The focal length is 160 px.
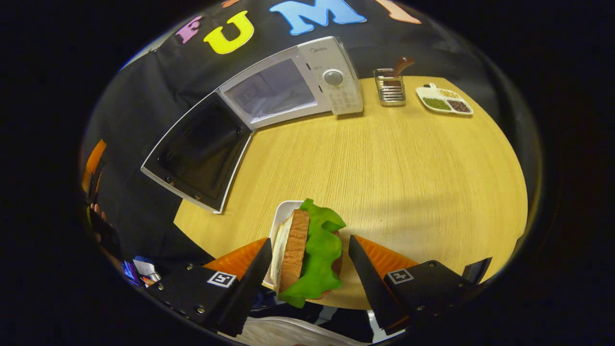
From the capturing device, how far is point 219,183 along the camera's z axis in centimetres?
34.8

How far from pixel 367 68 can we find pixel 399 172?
1.896ft

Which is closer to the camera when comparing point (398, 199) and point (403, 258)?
point (403, 258)

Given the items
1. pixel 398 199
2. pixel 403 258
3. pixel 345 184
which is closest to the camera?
pixel 403 258

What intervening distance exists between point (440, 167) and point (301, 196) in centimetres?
27.0

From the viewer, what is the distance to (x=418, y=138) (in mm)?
253

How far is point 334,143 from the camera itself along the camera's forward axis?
1.097ft

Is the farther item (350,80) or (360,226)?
(350,80)

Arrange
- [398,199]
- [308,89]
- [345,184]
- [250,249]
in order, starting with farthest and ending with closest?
[308,89]
[345,184]
[398,199]
[250,249]

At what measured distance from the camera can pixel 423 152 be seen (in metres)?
0.234

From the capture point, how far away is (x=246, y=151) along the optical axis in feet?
1.522

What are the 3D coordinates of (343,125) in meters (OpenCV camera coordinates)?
(0.085, -0.144, 0.362)

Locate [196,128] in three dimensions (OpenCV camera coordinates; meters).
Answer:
(-0.287, -0.136, 0.297)

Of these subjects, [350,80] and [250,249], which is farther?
[350,80]

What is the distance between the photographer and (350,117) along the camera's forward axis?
1.218ft

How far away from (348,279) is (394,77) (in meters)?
0.475

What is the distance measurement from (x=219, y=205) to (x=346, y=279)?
0.330 meters

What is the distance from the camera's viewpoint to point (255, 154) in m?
0.434

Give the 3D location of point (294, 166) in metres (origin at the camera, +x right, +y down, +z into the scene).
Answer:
(-0.034, -0.025, 0.343)

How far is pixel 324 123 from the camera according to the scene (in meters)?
0.394

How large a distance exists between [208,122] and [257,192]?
26.5cm

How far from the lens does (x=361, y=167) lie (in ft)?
0.893

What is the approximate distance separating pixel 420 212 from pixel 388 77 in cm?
35.0
